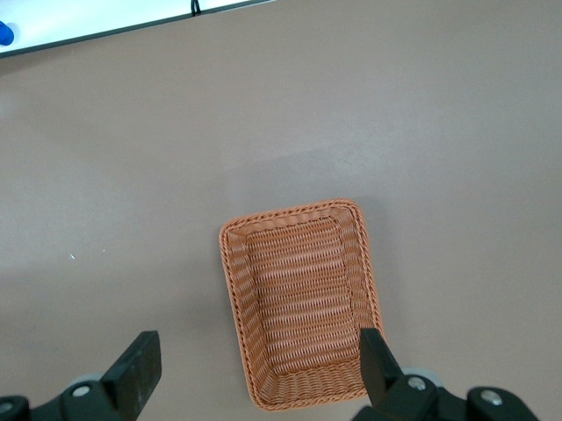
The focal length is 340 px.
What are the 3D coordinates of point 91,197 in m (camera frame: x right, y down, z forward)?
(-0.363, -0.027, 0.641)

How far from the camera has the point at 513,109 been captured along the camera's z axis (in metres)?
0.60

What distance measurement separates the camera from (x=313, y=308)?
0.63 metres

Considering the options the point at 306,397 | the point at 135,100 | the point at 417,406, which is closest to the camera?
the point at 417,406

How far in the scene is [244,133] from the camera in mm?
623

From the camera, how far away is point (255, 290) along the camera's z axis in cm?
63.1

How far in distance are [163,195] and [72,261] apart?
22.2 centimetres

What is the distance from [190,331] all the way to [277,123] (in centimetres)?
42.3

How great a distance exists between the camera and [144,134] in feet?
2.07

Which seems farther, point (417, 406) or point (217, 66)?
point (217, 66)

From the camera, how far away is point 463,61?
59.9 centimetres

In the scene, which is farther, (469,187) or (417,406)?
(469,187)

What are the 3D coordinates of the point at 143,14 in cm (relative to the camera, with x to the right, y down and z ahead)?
(-25.8, -36.6, 62.2)

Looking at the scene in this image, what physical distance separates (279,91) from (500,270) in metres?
0.52

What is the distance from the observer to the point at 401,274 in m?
0.62

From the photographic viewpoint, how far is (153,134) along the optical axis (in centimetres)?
63.0

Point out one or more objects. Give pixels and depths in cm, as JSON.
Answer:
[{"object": "basket", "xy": [303, 303], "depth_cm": 62.7}]

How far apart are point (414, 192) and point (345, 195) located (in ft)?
0.41
